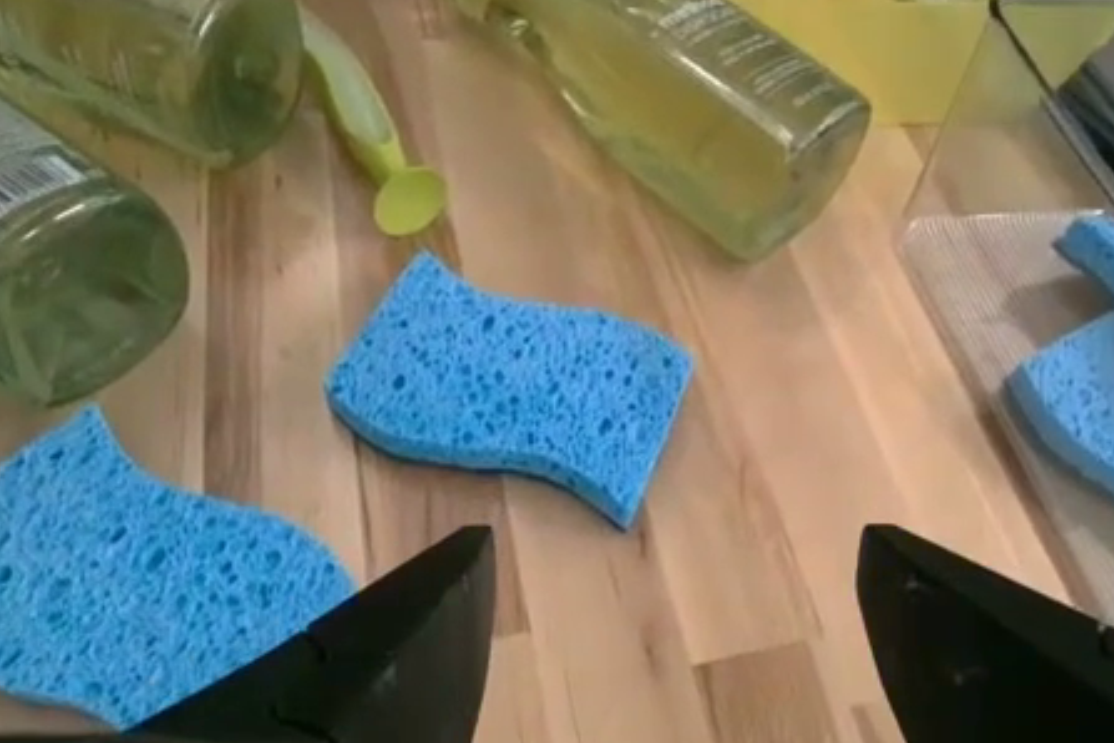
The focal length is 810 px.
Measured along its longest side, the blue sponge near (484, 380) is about 4.0in.
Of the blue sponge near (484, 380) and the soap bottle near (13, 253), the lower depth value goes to the soap bottle.
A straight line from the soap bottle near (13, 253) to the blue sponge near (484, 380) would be 5.0in long.
